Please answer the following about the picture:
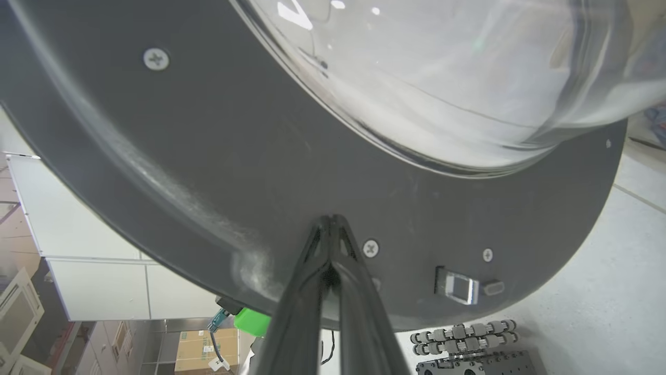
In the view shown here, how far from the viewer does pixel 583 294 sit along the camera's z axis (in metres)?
0.389

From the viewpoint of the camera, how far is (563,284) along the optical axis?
416mm

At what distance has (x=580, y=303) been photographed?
389mm

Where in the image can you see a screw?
[371,248]

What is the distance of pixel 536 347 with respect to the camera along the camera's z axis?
1.375ft

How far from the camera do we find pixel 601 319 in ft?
1.189

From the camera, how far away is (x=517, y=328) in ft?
1.483

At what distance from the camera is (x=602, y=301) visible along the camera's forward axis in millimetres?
368

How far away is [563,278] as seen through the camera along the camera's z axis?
1.370ft
